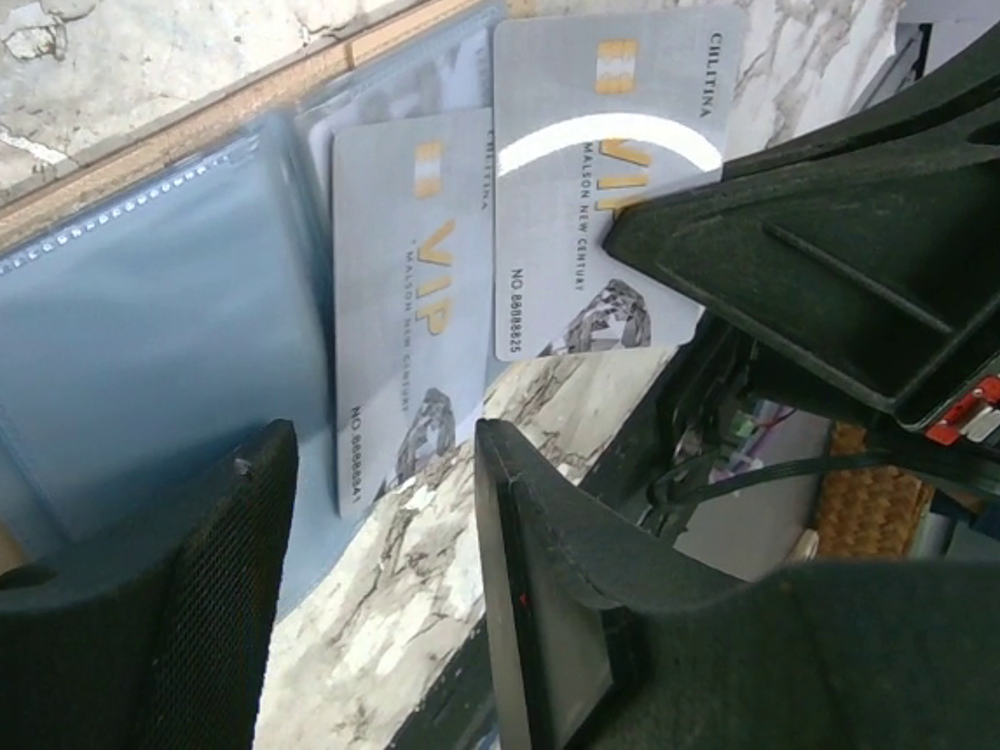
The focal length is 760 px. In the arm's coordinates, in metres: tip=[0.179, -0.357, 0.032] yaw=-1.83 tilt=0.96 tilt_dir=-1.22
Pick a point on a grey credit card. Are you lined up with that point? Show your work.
Grey credit card: at (616, 82)
Where the gripper would land if lowered vertically: (342, 417)
Error right in the picture ≈ 0.066 m
Error up in the picture ≈ 0.064 m
Picture right, in the arm's axes = (cos(yaw), sin(yaw)) = (cos(-1.83), sin(-1.83)) = (-0.256, -0.967)
Picture up, in the arm's axes = (-sin(yaw), cos(yaw)) = (0.967, -0.256)
Move = error right * picture right + error up * picture up = 0.066 * (-0.256, -0.967) + 0.064 * (0.967, -0.256) = (0.045, -0.080) m
New position = tip + move = (0.179, -0.357) + (0.045, -0.080) = (0.224, -0.437) m
Distance to move = sqrt(0.045^2 + (-0.080)^2) = 0.092 m
Lined up (within 0.02 m)? 0.092 >= 0.02, so no
